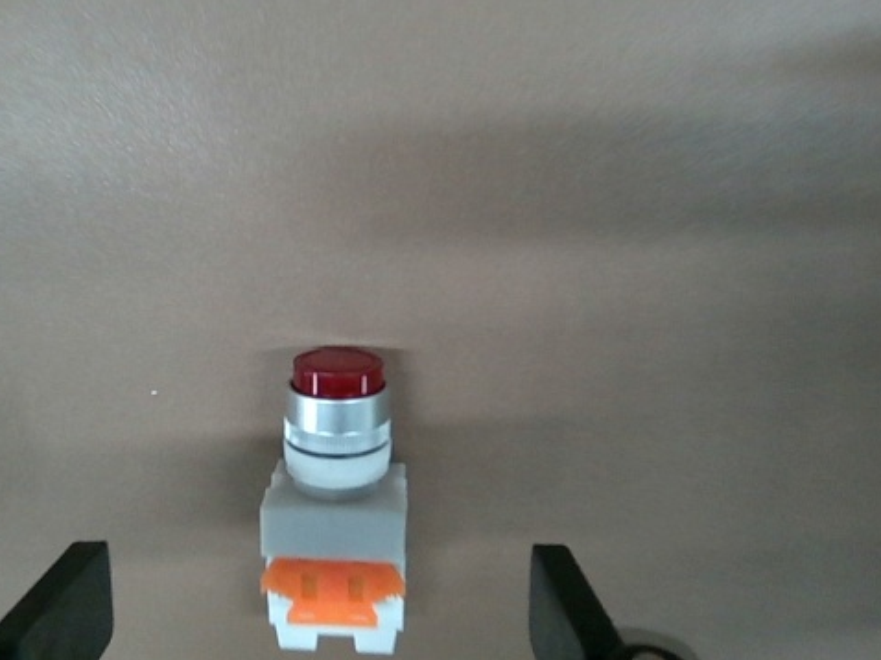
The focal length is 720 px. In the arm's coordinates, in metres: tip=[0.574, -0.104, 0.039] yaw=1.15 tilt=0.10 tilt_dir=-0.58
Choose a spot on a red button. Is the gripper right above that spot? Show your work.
Red button: pixel (336, 500)
Going straight down, the gripper lands at: (325, 545)
Offset right in the picture: about 0.003 m
Offset up in the picture: about 0.011 m
Picture right, in the arm's axes = (cos(yaw), sin(yaw)) = (cos(1.15), sin(1.15)) = (0.408, 0.913)
Picture up, in the arm's axes = (-sin(yaw), cos(yaw)) = (-0.913, 0.408)
Move = offset right * picture right + offset up * picture up = 0.003 * (0.408, 0.913) + 0.011 * (-0.913, 0.408) = (-0.009, 0.007) m
Goal = tip + move = (0.574, -0.104) + (-0.009, 0.007) = (0.565, -0.097) m
Distance to move = sqrt((-0.009)^2 + 0.007^2) = 0.011 m
Lined up (within 0.02 m)? 0.011 < 0.02, so yes
